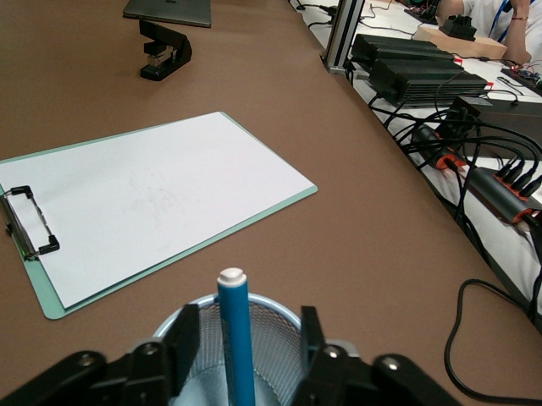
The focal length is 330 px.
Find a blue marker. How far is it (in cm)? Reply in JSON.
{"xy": [232, 279], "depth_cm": 16.2}
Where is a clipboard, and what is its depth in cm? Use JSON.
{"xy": [151, 194], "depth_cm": 36.1}
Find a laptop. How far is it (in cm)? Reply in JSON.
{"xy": [198, 13], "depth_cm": 89.2}
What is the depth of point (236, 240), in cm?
33.8
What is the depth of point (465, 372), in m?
0.274
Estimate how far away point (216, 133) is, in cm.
47.8
